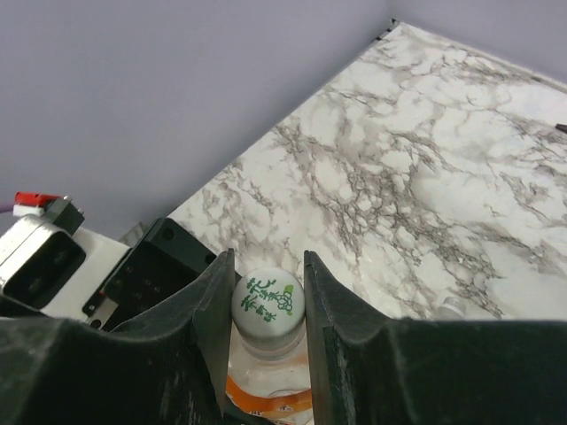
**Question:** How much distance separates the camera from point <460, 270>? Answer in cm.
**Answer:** Approximately 48.4 cm

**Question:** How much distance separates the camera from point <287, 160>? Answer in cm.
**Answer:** Approximately 70.6 cm

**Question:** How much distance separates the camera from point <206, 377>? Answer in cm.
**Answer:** Approximately 8.1 cm

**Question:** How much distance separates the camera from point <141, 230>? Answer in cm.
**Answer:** Approximately 78.6 cm

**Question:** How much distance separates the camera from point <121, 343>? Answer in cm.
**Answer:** Approximately 4.2 cm

